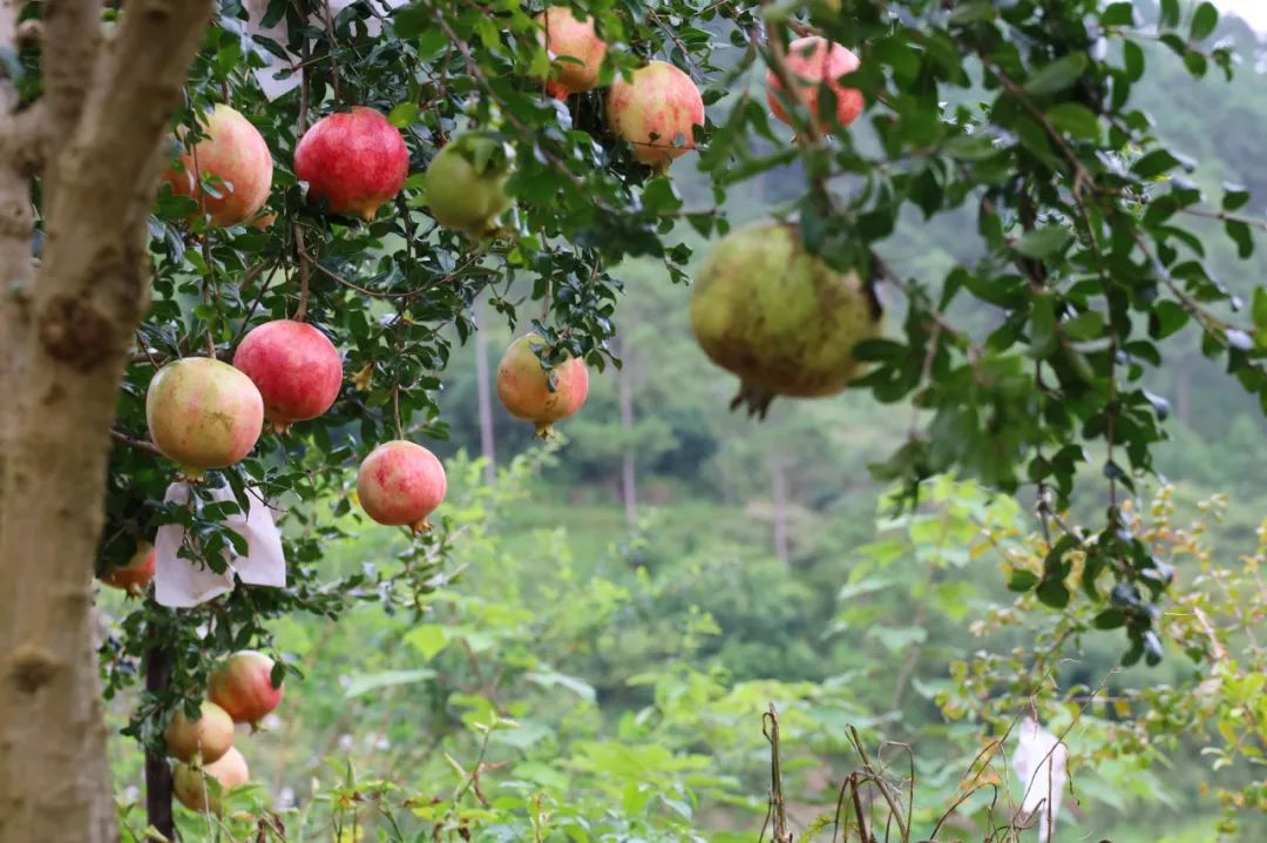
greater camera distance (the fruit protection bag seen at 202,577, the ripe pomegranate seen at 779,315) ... The fruit protection bag
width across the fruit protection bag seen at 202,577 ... 0.4 ft
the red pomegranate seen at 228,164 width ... 0.3 ft
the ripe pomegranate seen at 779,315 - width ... 0.3 ft
